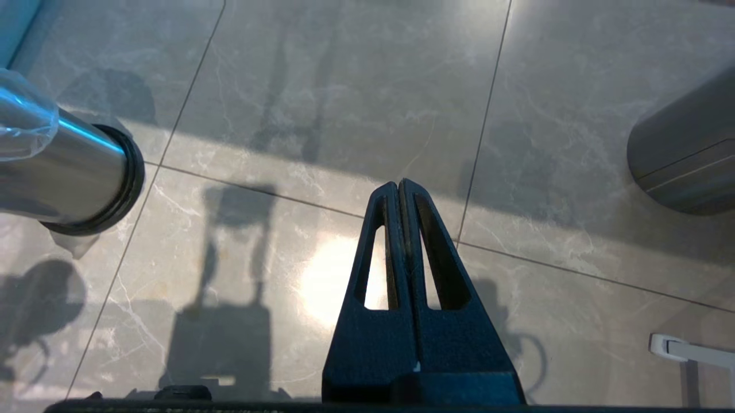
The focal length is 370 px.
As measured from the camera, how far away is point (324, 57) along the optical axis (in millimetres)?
754

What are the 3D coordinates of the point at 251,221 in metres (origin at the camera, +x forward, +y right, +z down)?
(0.692, -0.222, 0.018)

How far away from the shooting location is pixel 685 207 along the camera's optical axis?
2.086 ft

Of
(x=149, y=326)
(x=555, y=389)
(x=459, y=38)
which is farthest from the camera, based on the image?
(x=459, y=38)

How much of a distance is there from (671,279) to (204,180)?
0.867 meters

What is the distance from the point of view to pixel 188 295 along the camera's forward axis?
669mm

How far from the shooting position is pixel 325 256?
2.202 feet

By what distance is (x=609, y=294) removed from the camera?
62.9 centimetres

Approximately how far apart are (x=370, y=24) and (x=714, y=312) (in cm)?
82.5

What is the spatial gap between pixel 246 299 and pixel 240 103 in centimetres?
38.9

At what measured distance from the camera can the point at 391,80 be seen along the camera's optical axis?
2.418ft

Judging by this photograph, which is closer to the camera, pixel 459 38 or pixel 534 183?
pixel 534 183

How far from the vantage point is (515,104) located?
0.711m

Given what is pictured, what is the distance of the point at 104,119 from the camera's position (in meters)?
0.747

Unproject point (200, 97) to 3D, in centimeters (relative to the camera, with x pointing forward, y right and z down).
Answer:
(74.9, -34.8, -23.5)

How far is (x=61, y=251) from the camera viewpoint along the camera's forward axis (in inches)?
27.43

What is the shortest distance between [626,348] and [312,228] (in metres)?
0.577

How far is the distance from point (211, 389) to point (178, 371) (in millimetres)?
68

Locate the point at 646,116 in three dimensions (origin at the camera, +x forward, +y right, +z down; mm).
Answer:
(690, 526, -182)

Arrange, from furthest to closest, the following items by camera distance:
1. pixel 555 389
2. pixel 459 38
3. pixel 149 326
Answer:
pixel 459 38 → pixel 149 326 → pixel 555 389

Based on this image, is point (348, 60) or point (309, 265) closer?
point (309, 265)

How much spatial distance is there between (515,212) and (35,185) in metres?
0.772
